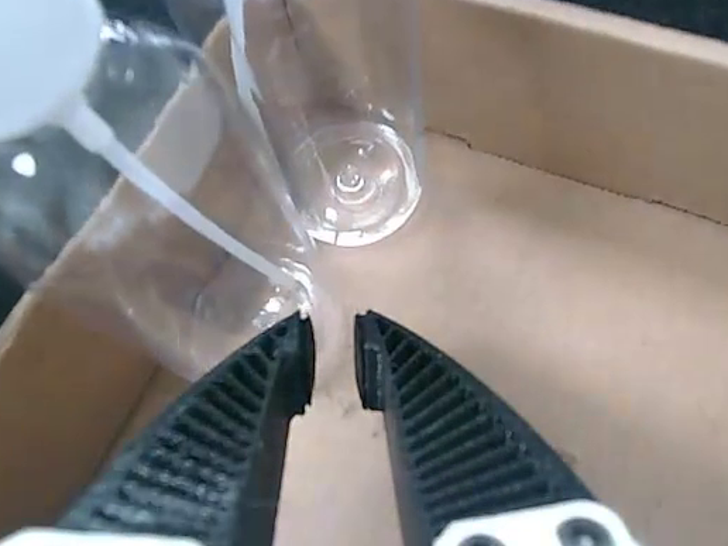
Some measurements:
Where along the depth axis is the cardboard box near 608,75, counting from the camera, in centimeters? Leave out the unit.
13.1
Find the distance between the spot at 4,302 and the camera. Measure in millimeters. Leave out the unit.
183
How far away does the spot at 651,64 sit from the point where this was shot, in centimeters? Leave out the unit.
12.3
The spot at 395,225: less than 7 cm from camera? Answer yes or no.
No
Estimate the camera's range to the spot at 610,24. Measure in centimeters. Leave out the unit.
12.3
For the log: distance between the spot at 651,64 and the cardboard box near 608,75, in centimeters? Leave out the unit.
0.9
